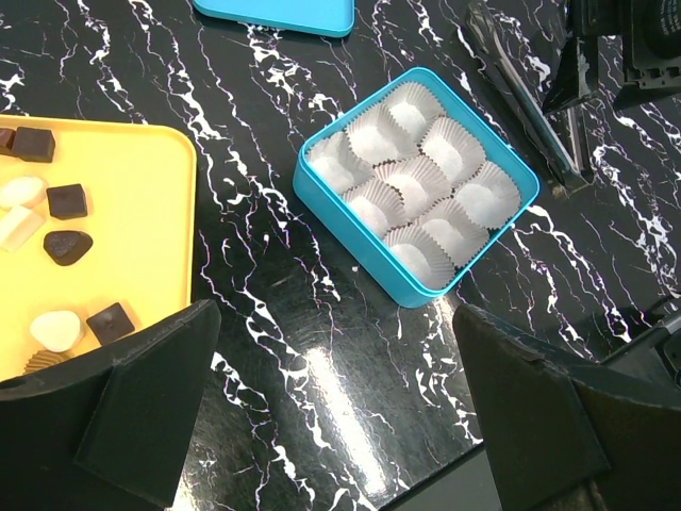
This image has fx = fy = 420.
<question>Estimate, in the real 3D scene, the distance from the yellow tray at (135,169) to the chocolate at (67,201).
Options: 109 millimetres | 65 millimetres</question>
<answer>65 millimetres</answer>
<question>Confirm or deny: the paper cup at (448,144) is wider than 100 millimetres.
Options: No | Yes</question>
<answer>No</answer>
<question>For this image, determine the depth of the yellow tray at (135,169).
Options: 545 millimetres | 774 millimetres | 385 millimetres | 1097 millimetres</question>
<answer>385 millimetres</answer>
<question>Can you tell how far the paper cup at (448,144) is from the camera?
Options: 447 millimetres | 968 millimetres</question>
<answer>447 millimetres</answer>
